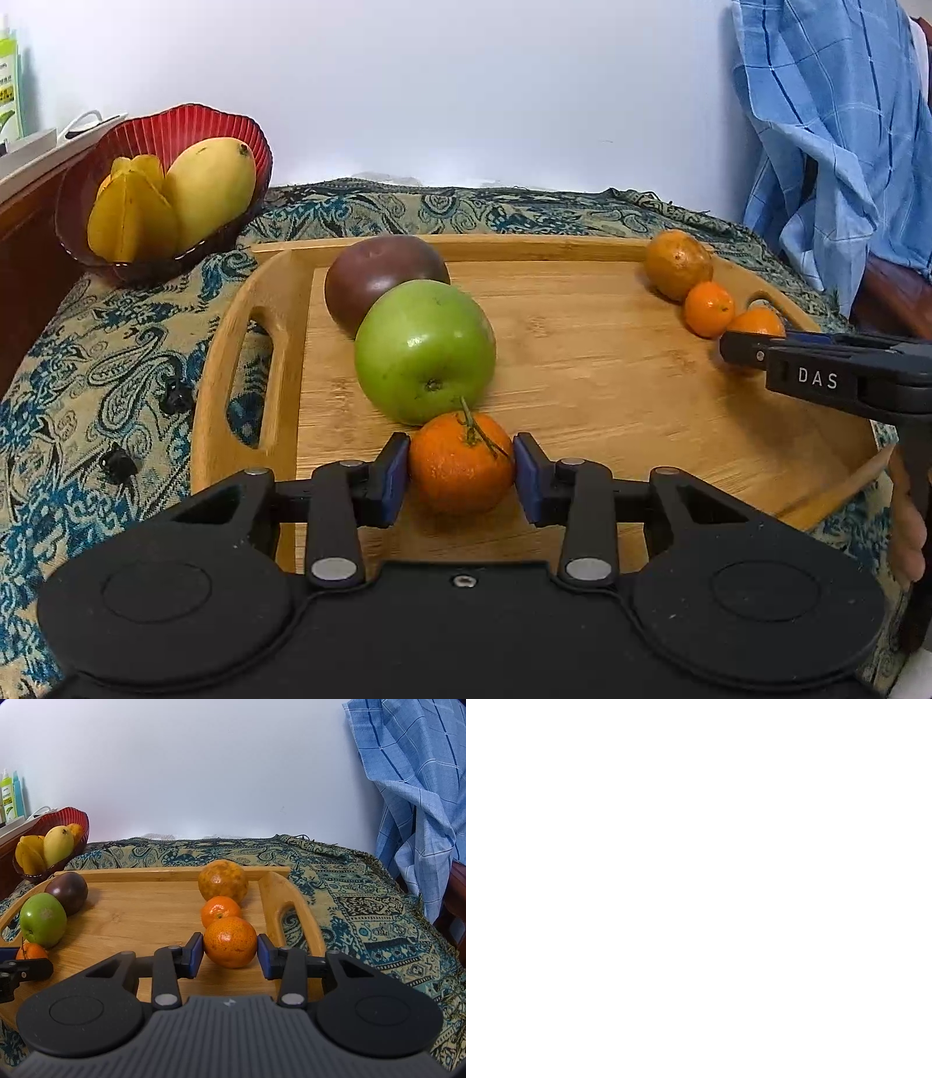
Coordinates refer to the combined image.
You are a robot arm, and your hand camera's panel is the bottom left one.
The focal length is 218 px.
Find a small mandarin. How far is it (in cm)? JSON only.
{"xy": [220, 909], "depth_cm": 18.7}
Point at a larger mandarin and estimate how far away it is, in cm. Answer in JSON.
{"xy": [230, 940], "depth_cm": 12.5}
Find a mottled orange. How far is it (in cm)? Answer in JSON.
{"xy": [222, 880], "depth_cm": 21.1}
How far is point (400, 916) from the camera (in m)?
0.233
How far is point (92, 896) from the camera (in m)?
0.254
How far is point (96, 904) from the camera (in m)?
0.238
